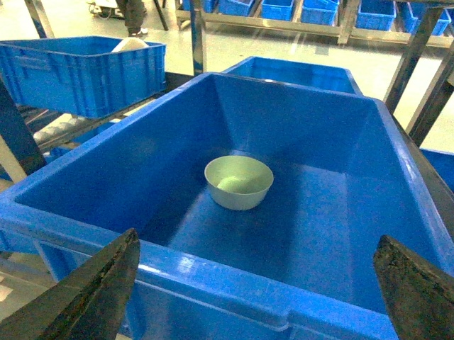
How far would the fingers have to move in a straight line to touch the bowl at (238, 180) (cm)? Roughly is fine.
45 centimetres
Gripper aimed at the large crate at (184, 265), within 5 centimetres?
No
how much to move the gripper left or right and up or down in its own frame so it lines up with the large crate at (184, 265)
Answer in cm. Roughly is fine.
Left by 4 centimetres, down by 7 centimetres
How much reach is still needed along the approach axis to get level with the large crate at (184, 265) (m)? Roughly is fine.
0.05 metres
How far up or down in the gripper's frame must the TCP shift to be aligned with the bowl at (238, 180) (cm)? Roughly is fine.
Down by 21 centimetres
